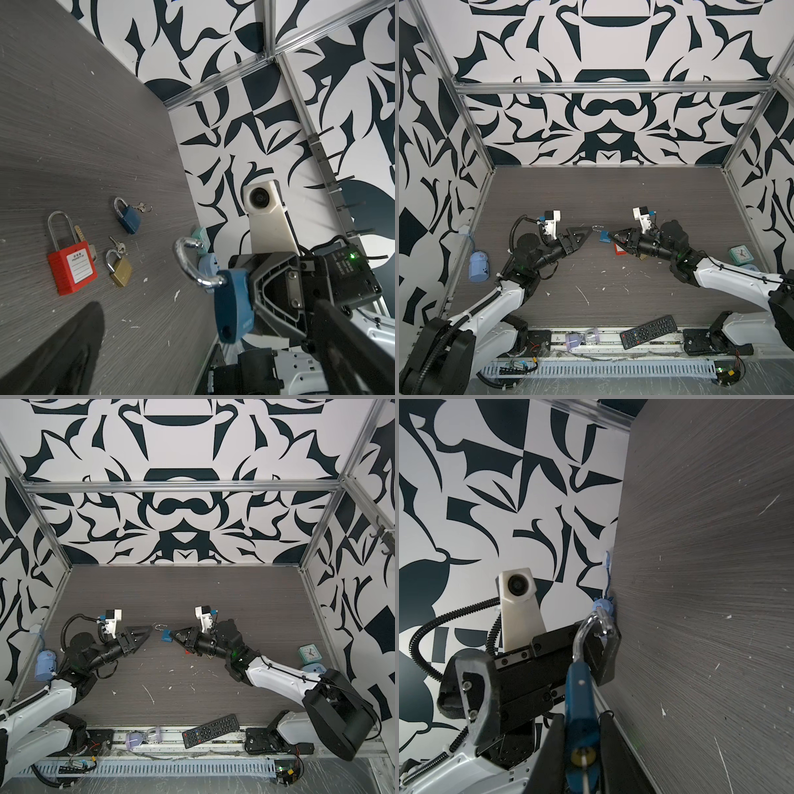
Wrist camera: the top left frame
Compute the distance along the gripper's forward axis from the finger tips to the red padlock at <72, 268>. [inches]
4.8
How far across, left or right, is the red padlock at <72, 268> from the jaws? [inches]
5.7 to the left
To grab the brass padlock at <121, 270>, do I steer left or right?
left
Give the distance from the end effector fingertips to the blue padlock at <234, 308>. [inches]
1.6
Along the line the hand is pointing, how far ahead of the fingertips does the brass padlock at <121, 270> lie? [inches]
7.2
